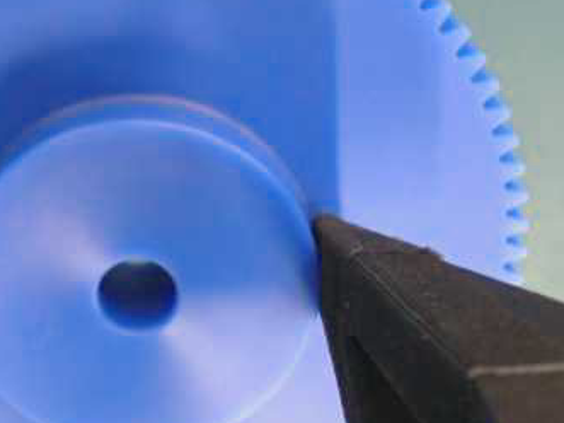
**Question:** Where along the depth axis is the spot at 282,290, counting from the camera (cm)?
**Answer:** 15.4 centimeters

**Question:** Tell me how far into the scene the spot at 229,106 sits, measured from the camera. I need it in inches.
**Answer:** 6.3 inches

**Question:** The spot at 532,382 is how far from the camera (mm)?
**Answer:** 98 millimeters

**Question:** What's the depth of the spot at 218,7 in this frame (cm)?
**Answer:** 15.4 centimeters

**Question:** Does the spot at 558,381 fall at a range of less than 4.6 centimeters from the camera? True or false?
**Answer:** False

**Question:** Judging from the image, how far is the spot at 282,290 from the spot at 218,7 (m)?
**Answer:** 0.041 meters

